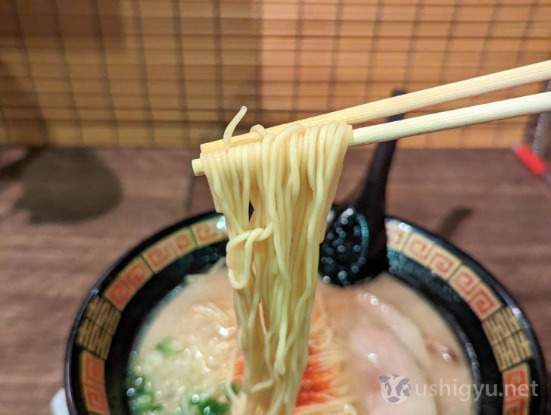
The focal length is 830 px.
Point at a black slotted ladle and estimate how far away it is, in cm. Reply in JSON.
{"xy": [360, 225], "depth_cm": 43.7}
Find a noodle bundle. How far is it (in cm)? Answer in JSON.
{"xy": [275, 247], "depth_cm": 33.4}
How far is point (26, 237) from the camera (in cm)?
47.8
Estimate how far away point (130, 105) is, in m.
0.534
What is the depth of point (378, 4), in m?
0.491
